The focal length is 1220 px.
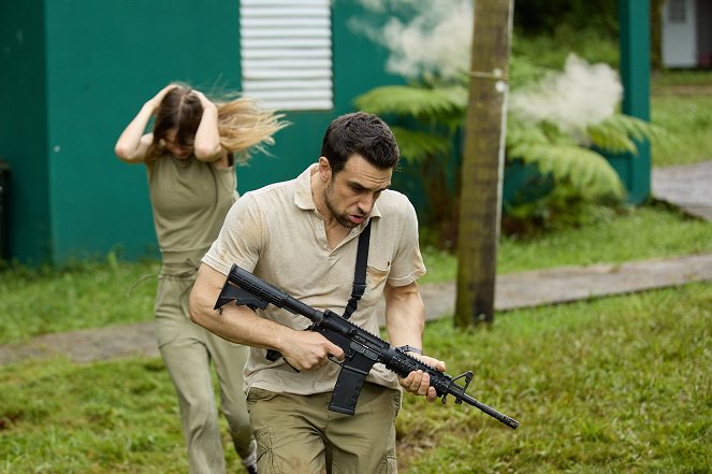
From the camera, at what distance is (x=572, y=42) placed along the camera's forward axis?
29.7 meters

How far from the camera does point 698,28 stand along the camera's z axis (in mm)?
35500

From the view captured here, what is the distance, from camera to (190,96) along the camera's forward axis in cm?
633

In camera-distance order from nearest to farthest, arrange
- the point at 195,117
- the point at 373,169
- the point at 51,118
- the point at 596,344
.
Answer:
the point at 373,169
the point at 195,117
the point at 596,344
the point at 51,118

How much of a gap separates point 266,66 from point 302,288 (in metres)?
8.25

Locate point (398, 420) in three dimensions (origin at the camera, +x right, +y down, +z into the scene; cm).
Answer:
(25, 106, 705)

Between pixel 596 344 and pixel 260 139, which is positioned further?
pixel 596 344

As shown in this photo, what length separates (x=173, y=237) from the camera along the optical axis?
613 centimetres

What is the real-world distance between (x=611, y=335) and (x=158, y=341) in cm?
345

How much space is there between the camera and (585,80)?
13.5m

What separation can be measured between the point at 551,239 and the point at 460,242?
14.4ft

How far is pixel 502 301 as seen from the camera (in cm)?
995

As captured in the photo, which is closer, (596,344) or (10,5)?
(596,344)

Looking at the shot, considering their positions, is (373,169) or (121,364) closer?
(373,169)

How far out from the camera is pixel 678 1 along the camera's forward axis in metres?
35.7

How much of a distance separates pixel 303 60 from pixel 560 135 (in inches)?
114

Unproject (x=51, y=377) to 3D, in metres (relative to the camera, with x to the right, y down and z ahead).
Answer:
(-2.02, 0.93, 8.12)

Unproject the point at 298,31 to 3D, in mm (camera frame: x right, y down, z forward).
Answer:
(-589, -2083, 12430)

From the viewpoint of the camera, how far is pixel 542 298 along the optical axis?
9992 mm

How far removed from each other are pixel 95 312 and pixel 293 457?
5.97m

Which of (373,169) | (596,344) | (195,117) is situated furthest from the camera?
(596,344)

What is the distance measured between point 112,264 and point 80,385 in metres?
3.74

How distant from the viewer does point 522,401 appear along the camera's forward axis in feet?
23.1
